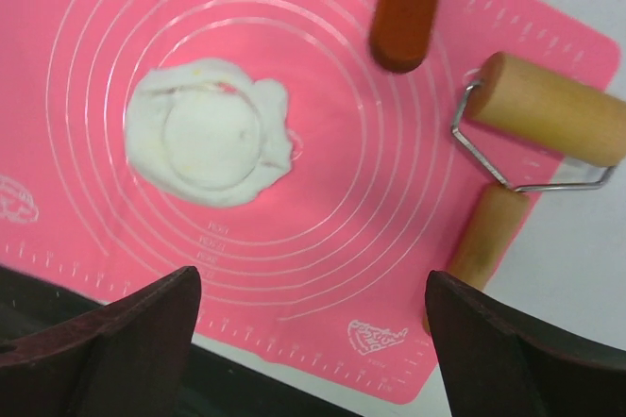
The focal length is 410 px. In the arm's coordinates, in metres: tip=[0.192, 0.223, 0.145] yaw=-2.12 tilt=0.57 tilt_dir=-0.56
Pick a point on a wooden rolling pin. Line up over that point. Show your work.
Wooden rolling pin: at (530, 103)
Going straight down, the gripper lands at: (312, 192)
Error right in the picture ≈ 0.121 m
Error up in the picture ≈ 0.060 m
Picture right, in the arm's axes = (cos(yaw), sin(yaw)) = (cos(-2.12), sin(-2.12)) = (-0.522, -0.853)
Picture up, in the arm's axes = (-sin(yaw), cos(yaw)) = (0.853, -0.522)
Move = error right * picture right + error up * picture up = 0.121 * (-0.522, -0.853) + 0.060 * (0.853, -0.522) = (-0.012, -0.135) m
Goal = tip + move = (0.192, 0.223) + (-0.012, -0.135) = (0.180, 0.088) m
Length of the move = sqrt((-0.012)^2 + (-0.135)^2) = 0.136 m
Lined up to begin with (within 0.02 m)? 0.136 >= 0.02, so no
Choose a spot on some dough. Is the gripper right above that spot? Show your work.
Dough: at (207, 141)
Going straight down, the gripper lands at: (312, 192)
Error right in the picture ≈ -0.068 m
Error up in the picture ≈ 0.036 m
Picture right, in the arm's axes = (cos(yaw), sin(yaw)) = (cos(-2.12), sin(-2.12)) = (-0.522, -0.853)
Picture up, in the arm's axes = (-sin(yaw), cos(yaw)) = (0.853, -0.522)
Move = error right * picture right + error up * picture up = -0.068 * (-0.522, -0.853) + 0.036 * (0.853, -0.522) = (0.066, 0.039) m
Goal = tip + move = (0.192, 0.223) + (0.066, 0.039) = (0.258, 0.262) m
Length of the move = sqrt(0.066^2 + 0.039^2) = 0.077 m
Lined up (within 0.02 m)? 0.077 >= 0.02, so no
